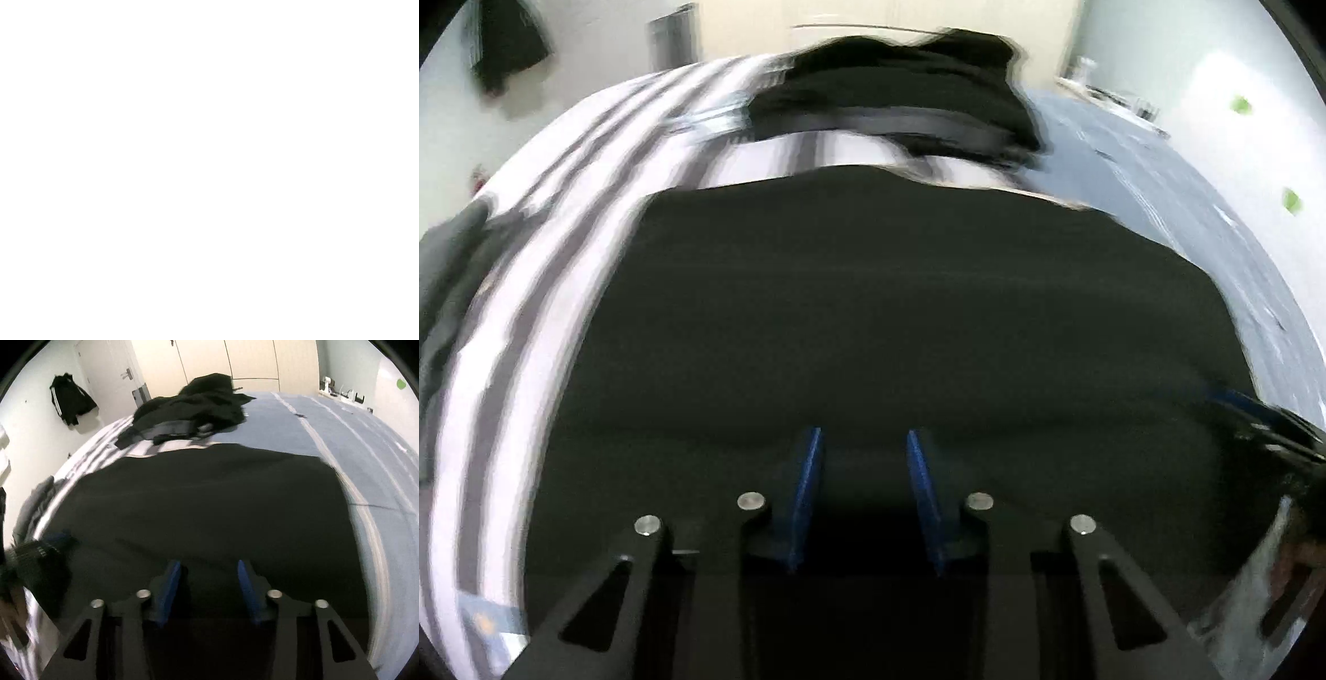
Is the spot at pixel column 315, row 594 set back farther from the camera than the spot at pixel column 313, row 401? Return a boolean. False
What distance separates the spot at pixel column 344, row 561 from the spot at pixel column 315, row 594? I'd say 4.2 cm.
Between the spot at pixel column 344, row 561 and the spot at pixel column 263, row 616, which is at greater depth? The spot at pixel column 344, row 561 is further away.
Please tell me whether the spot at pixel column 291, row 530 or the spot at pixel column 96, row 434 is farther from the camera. The spot at pixel column 96, row 434 sits farther back.
